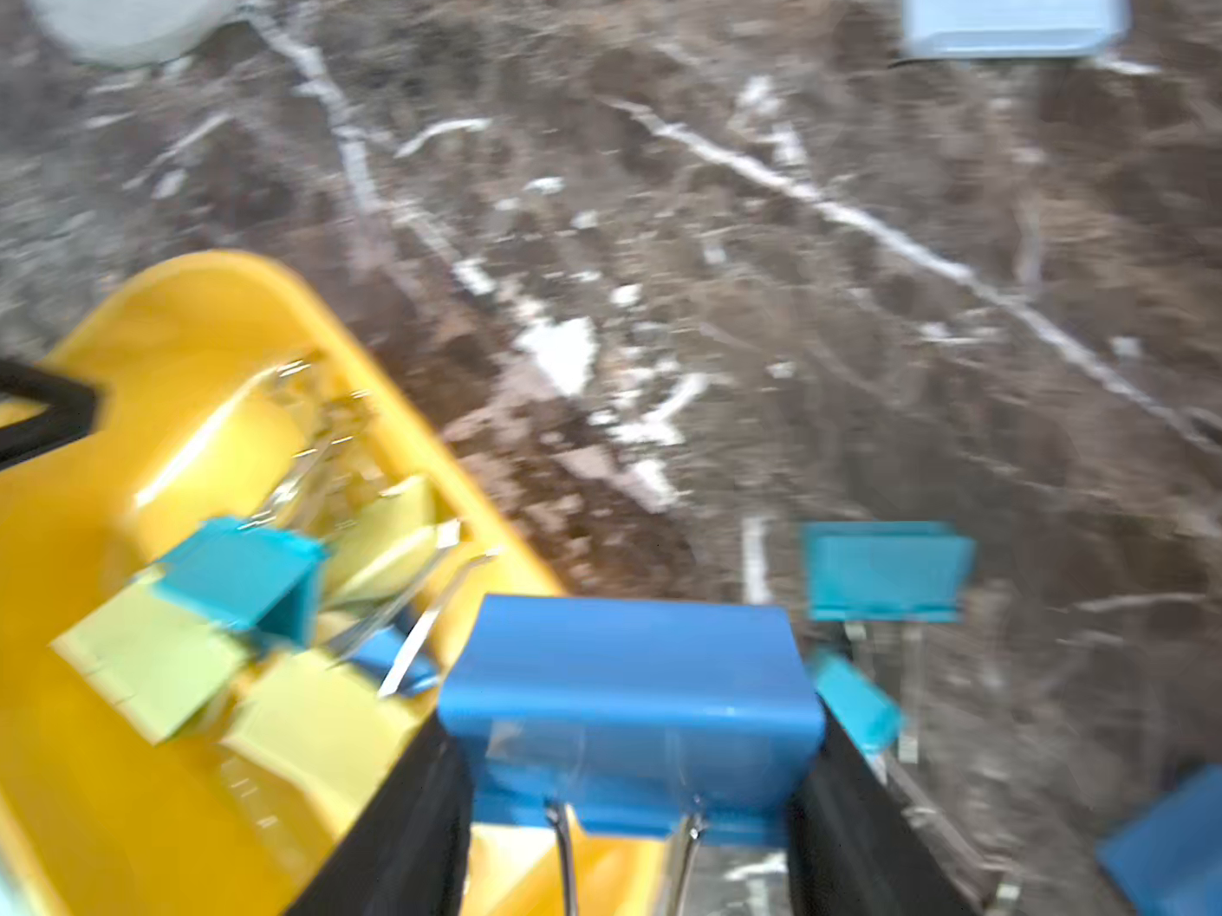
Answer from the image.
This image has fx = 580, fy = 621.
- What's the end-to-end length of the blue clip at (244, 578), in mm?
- approx. 54 millimetres
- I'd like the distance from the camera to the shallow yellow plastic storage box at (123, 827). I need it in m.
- approx. 0.188 metres
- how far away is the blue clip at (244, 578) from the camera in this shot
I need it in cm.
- approx. 19.4 centimetres
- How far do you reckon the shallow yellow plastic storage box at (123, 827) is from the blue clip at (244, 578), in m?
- approx. 0.082 metres
